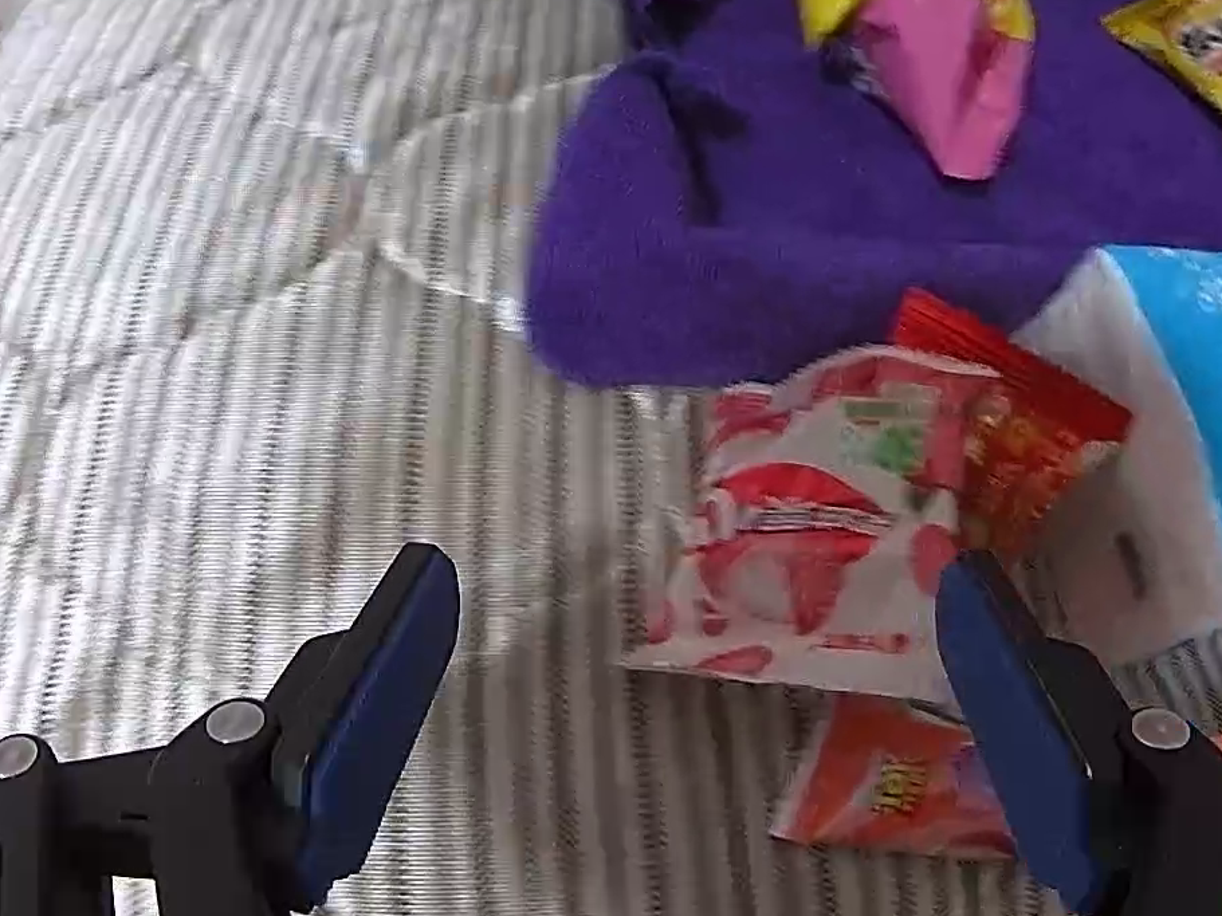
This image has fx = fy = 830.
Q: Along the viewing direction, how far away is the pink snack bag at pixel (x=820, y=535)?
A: About 0.138 metres from the camera.
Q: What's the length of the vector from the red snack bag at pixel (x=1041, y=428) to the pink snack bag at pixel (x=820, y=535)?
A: That's roughly 0.055 metres.
